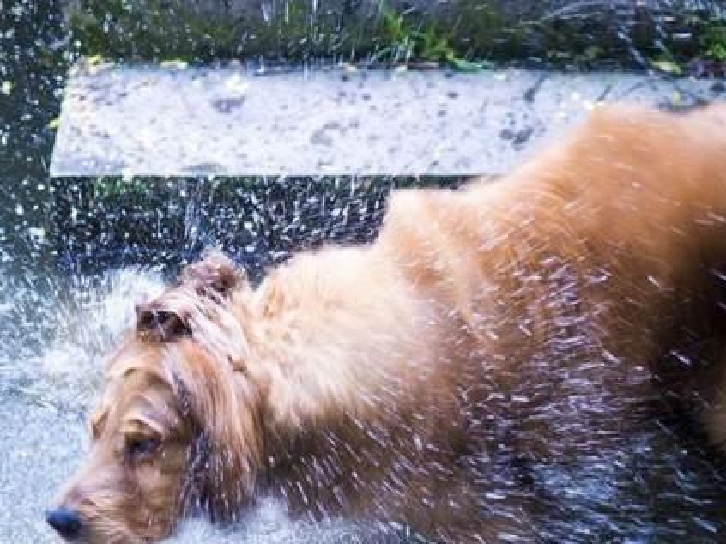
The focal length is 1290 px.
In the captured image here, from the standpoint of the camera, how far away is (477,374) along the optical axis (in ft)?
11.8

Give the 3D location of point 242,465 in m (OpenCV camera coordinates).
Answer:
(-0.31, 0.50, 3.31)

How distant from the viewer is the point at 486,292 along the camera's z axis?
361 centimetres

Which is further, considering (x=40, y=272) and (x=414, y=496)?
(x=40, y=272)

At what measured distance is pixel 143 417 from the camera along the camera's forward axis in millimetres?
3282

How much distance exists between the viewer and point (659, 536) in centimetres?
409

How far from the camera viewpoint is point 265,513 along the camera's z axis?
3.57 metres

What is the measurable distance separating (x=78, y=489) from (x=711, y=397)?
1954 millimetres

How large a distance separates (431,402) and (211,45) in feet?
8.24

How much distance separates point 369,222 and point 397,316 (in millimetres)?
1597

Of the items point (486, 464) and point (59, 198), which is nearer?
point (486, 464)

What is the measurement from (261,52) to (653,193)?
2.31 metres

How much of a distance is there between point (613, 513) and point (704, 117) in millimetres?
1284

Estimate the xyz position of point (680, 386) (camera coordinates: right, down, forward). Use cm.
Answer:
(99, 36, 401)

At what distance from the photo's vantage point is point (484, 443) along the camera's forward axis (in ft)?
12.0

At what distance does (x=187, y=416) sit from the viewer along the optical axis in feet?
10.7

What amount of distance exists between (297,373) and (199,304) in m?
0.32

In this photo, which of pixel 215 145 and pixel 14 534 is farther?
pixel 215 145

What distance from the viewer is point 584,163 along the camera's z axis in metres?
3.76

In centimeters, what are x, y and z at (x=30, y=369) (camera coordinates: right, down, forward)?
(-120, 35, 467)

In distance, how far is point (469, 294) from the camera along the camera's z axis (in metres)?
3.59
